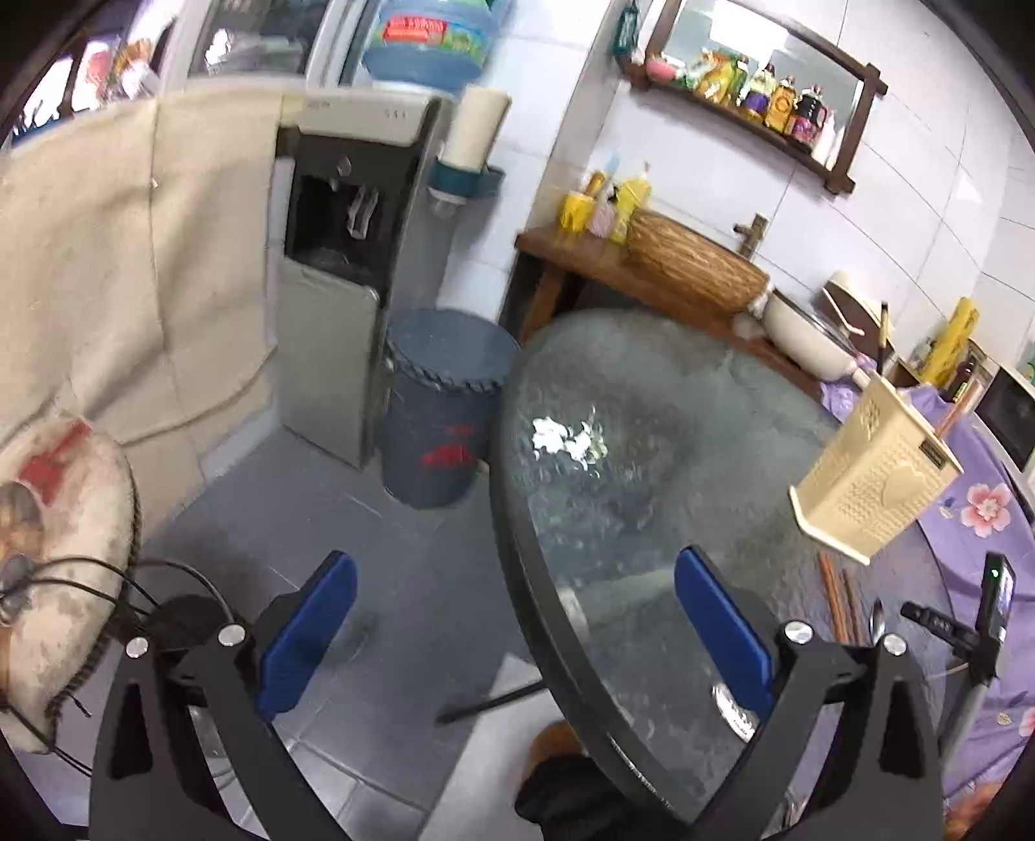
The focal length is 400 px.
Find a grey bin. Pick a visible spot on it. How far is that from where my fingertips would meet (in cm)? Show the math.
Where the fingertips would meet: at (516, 540), depth ≈ 13.1 cm
Grey bin: at (439, 413), depth ≈ 82.1 cm
Ahead = object depth - fingertip depth = 82.1 - 13.1 = 69.0 cm
Right of the fingertips ≈ -16.3 cm
Down from the fingertips ≈ -8.5 cm
Distance = √(ahead² + right² + down²) = √(69.0² + (-16.3)² + (-8.5)²) = 71.4 cm
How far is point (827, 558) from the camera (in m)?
0.271
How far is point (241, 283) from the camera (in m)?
0.684
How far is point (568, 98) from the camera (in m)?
0.618
